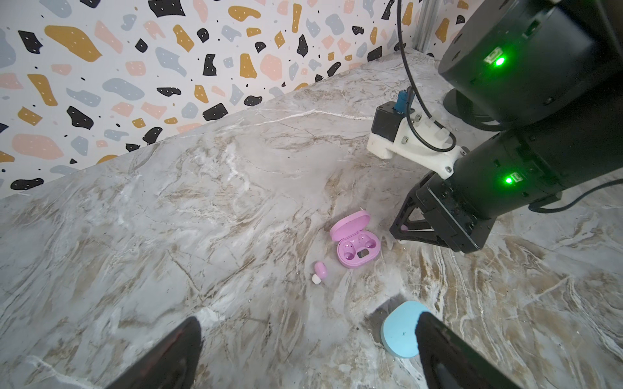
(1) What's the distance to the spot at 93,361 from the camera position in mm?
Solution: Approximately 254 mm.
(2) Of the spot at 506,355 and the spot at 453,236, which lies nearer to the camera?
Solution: the spot at 453,236
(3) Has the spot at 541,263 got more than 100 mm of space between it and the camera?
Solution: Yes
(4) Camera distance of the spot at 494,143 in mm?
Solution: Approximately 167 mm.
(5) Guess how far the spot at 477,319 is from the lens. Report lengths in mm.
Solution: Depth: 248 mm.
